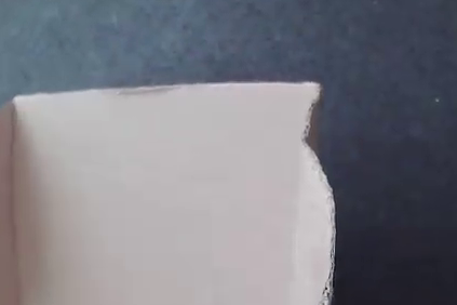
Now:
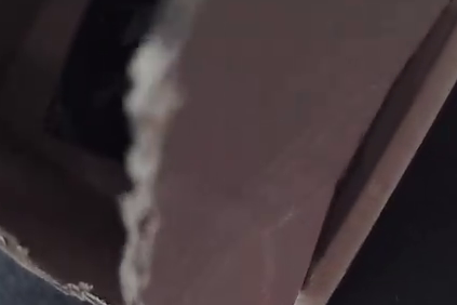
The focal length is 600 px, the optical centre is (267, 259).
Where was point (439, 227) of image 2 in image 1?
out of view
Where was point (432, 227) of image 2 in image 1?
out of view
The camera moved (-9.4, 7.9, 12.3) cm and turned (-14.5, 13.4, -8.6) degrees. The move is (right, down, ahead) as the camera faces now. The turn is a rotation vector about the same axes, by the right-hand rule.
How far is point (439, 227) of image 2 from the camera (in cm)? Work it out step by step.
In image 1: out of view, so can't triangulate
Depth by eye ≈ 19.9 cm
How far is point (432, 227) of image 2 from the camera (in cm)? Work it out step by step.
In image 1: out of view, so can't triangulate
Depth by eye ≈ 19.9 cm
